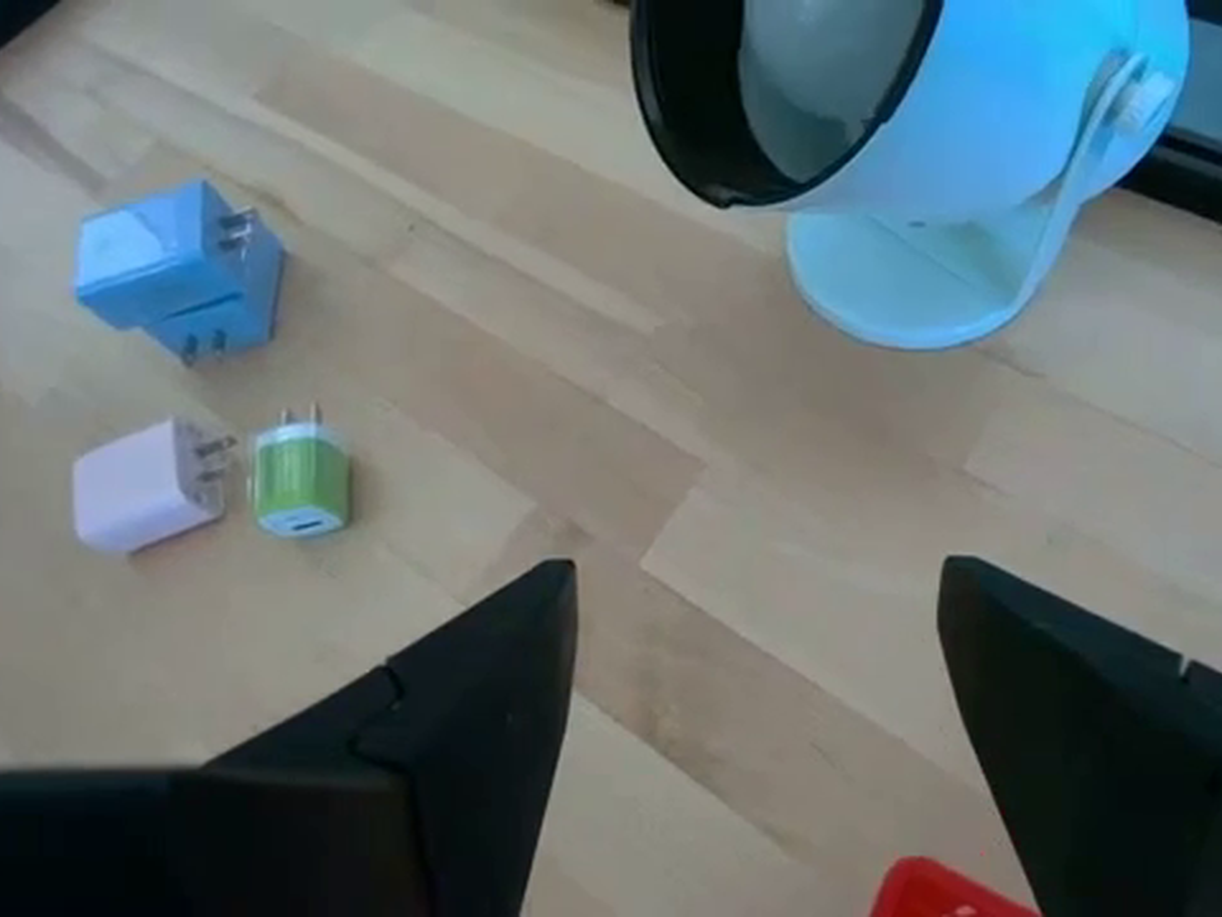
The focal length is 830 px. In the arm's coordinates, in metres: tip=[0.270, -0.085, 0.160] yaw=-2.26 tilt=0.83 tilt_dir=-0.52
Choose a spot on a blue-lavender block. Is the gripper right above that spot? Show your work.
Blue-lavender block: pixel (161, 268)
Spot straight below the gripper: (822, 751)
Error right in the picture ≈ -0.245 m
Error up in the picture ≈ 0.176 m
Picture right, in the arm's axes = (cos(yaw), sin(yaw)) = (cos(-2.26), sin(-2.26)) = (-0.636, -0.772)
Picture up, in the arm's axes = (-sin(yaw), cos(yaw)) = (0.772, -0.636)
Move = error right × picture right + error up × picture up = -0.245 × (-0.636, -0.772) + 0.176 × (0.772, -0.636) = (0.292, 0.077) m
New position = tip + move = (0.270, -0.085) + (0.292, 0.077) = (0.562, -0.008) m
Distance to move = √(0.292² + 0.077²) = 0.302 m
Lined up (within 0.02 m)? 0.302 ≥ 0.02, so no
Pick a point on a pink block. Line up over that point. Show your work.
Pink block: pixel (148, 495)
Spot straight below the gripper: (822, 751)
Error right in the picture ≈ -0.248 m
Error up in the picture ≈ 0.091 m
Picture right, in the arm's axes = (cos(yaw), sin(yaw)) = (cos(-2.26), sin(-2.26)) = (-0.636, -0.772)
Picture up, in the arm's axes = (-sin(yaw), cos(yaw)) = (0.772, -0.636)
Move = error right × picture right + error up × picture up = -0.248 × (-0.636, -0.772) + 0.091 × (0.772, -0.636) = (0.228, 0.134) m
New position = tip + move = (0.270, -0.085) + (0.228, 0.134) = (0.498, 0.049) m
Distance to move = √(0.228² + 0.134²) = 0.264 m
Lined up to begin with (within 0.02 m)? 0.264 ≥ 0.02, so no
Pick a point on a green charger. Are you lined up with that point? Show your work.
Green charger: pixel (301, 457)
Spot straight below the gripper: (822, 751)
Error right in the picture ≈ -0.185 m
Error up in the picture ≈ 0.103 m
Picture right, in the arm's axes = (cos(yaw), sin(yaw)) = (cos(-2.26), sin(-2.26)) = (-0.636, -0.772)
Picture up, in the arm's axes = (-sin(yaw), cos(yaw)) = (0.772, -0.636)
Move = error right × picture right + error up × picture up = -0.185 × (-0.636, -0.772) + 0.103 × (0.772, -0.636) = (0.197, 0.077) m
New position = tip + move = (0.270, -0.085) + (0.197, 0.077) = (0.467, -0.008) m
Distance to move = √(0.197² + 0.077²) = 0.212 m
Lined up (within 0.02 m)? 0.212 ≥ 0.02, so no
